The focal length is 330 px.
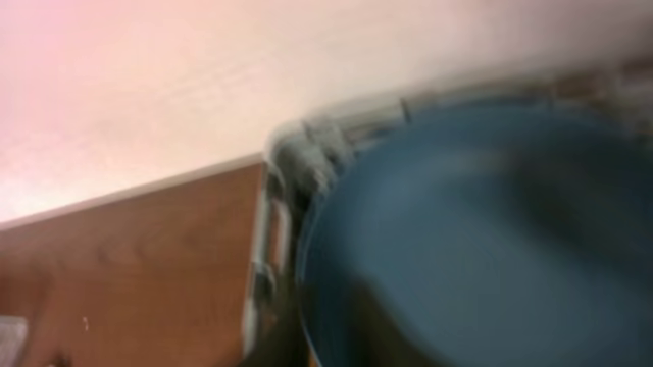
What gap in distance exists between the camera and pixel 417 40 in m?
0.288

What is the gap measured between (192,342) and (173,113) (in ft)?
0.901

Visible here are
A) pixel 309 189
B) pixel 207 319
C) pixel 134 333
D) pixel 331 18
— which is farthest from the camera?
pixel 134 333

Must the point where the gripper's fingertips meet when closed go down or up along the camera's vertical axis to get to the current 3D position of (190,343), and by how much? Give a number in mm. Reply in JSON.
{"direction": "down", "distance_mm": 161}

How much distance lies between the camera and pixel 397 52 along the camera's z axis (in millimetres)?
301

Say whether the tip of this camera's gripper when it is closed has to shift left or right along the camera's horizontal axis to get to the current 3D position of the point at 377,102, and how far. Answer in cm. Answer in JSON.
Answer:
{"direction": "right", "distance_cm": 5.8}

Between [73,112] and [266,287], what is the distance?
0.314 m

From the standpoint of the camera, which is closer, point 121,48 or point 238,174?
point 121,48

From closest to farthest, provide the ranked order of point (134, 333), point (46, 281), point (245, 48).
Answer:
point (245, 48)
point (134, 333)
point (46, 281)

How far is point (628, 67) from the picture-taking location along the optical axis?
298mm

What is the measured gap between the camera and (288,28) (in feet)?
0.919

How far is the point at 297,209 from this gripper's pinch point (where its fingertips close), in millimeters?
250

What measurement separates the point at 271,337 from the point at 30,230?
866 mm

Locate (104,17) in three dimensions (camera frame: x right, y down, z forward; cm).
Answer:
(-18.2, -13.7, 27.2)

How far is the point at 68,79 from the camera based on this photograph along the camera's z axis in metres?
0.335

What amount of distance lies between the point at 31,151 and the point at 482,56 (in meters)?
0.582

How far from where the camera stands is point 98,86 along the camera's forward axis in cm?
34.5

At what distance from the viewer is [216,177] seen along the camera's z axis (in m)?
0.502

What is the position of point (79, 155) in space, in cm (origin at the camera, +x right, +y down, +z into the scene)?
(-34.9, -3.8, 46.8)

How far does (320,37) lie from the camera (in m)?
0.288

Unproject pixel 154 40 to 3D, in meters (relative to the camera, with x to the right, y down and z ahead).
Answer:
(-0.150, -0.126, 0.292)

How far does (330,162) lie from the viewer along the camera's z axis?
0.359 meters

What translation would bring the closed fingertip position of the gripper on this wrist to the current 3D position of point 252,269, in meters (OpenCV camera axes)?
(-0.060, 0.040, 0.188)

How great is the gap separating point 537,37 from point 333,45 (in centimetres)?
17.6

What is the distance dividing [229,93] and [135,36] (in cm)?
9.7

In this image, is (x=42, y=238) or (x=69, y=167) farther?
(x=42, y=238)

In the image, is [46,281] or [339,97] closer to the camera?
[339,97]
